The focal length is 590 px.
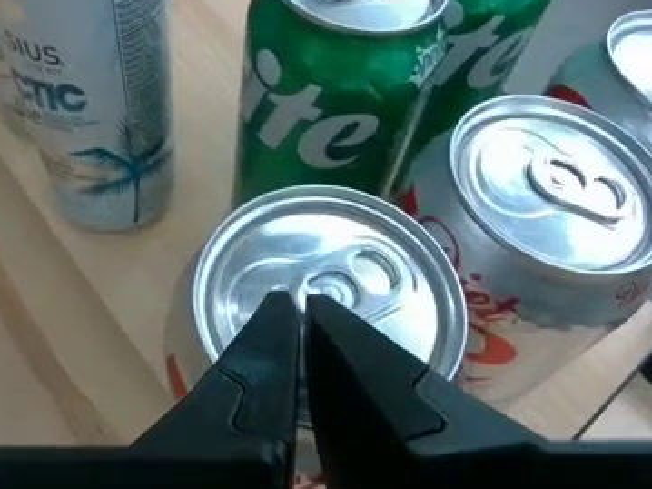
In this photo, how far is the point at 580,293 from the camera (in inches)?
5.37

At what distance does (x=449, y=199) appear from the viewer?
142 millimetres

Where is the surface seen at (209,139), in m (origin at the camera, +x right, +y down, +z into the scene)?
(-0.059, -0.053, 0.293)

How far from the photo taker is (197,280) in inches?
4.47

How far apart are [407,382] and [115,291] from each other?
0.637 ft

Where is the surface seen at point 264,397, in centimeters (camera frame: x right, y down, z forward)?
(-0.7, 1.7, 6.7)

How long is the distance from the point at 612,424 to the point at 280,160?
21.0 cm

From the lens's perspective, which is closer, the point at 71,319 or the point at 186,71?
the point at 71,319

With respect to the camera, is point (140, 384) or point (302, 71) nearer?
point (302, 71)

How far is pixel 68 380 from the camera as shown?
26.1cm

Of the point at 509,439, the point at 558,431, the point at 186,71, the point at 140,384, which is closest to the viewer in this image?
the point at 509,439

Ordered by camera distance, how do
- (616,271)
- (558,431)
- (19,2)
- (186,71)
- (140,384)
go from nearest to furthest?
(616,271) < (19,2) < (558,431) < (140,384) < (186,71)

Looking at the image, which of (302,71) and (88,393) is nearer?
(302,71)

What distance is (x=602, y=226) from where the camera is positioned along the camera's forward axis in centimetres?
14.1

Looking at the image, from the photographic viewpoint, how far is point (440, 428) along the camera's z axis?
6.3 centimetres

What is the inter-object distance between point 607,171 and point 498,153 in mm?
26

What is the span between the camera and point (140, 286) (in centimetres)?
24.3

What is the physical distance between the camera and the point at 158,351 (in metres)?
0.230

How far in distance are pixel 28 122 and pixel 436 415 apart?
0.647 ft

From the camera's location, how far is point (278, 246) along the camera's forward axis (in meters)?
0.121

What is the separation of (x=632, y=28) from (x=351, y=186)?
9.7 centimetres

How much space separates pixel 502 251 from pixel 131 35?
12.4cm

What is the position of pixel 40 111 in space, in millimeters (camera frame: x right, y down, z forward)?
(-99, -46, 192)
